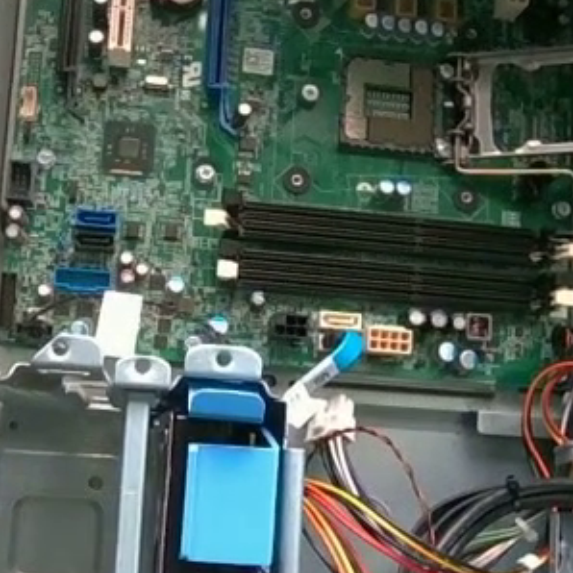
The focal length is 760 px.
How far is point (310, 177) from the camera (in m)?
0.328
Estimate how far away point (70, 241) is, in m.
0.315
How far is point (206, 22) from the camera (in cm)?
32.9
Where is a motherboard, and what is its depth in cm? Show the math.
Position in the image: (243, 95)
Edges: (16, 108), (553, 146)
Apparent size = sqrt((553 - 16)^2 + (146 - 108)^2) = 538 px
True size: about 22.8 cm
Depth = focal length * true size / apparent size = 760 * 22.8 / 538 = 32.2 cm
